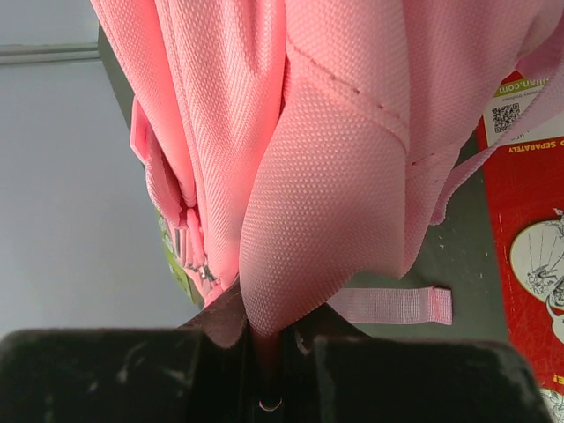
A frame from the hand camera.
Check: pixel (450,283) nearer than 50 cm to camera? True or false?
true
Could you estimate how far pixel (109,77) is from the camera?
I'd estimate 80.2 cm.
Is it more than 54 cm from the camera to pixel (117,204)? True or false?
true
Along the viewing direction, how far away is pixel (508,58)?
Maybe 8.2 cm.
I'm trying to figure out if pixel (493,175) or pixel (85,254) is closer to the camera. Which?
Going with pixel (493,175).
